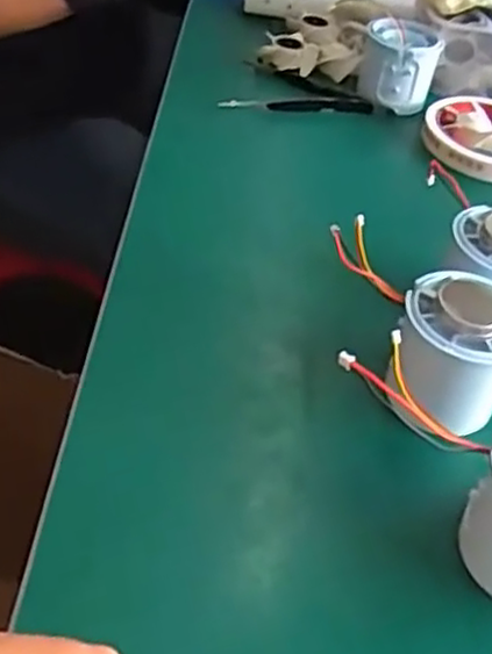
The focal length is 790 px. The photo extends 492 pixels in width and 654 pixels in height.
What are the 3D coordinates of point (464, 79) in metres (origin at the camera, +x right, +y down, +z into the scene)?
(0.164, -0.186, 0.569)

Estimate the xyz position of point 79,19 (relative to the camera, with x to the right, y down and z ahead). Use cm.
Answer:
(-14.1, -26.2, 66.3)

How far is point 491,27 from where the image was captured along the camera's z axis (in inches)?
21.10

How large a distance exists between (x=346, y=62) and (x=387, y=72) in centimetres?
5.2

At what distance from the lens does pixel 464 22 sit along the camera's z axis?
21.03 inches

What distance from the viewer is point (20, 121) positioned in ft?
2.433

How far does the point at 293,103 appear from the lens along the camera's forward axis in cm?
53.7

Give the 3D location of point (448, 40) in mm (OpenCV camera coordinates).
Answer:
(147, -208, 549)

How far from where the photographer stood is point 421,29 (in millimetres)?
547

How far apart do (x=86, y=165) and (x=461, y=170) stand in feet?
1.284

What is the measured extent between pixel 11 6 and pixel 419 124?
33.9 centimetres

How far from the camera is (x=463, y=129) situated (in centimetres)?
52.5

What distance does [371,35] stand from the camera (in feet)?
1.753

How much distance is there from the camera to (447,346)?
317 millimetres

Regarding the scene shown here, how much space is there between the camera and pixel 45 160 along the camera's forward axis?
29.44 inches
